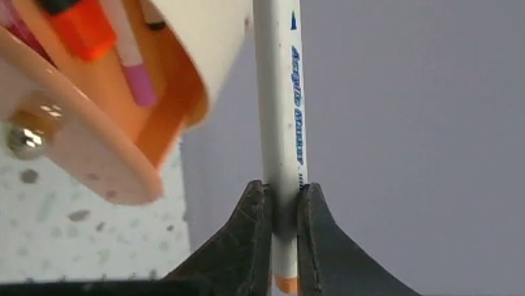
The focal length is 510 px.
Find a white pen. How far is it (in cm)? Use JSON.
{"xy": [280, 3], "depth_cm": 12.0}
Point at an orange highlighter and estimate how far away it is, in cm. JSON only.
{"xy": [76, 17], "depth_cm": 26.1}
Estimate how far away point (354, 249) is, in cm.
9.3
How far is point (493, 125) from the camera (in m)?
0.490
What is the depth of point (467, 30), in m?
0.473
